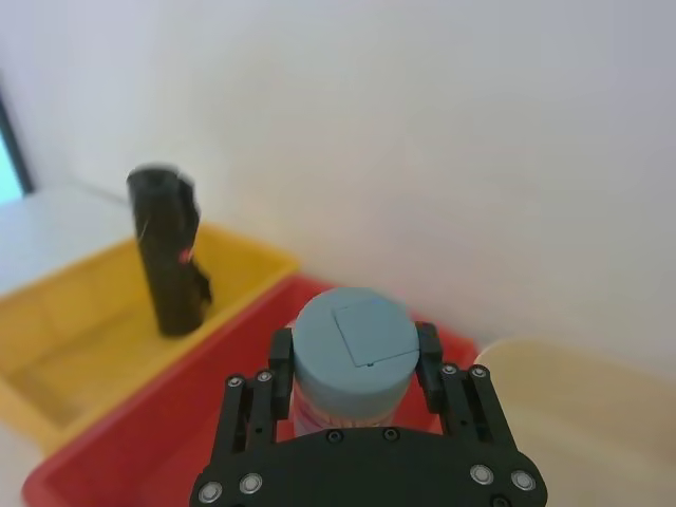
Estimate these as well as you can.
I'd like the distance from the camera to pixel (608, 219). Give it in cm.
31.4 cm
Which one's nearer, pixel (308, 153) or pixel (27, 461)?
pixel (27, 461)
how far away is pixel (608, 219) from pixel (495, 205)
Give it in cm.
8.4 cm
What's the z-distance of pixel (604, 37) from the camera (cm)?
27.0 cm
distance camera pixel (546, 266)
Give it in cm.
35.5 cm
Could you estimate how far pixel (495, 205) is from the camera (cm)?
35.4 cm
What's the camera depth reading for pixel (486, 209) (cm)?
36.0 cm
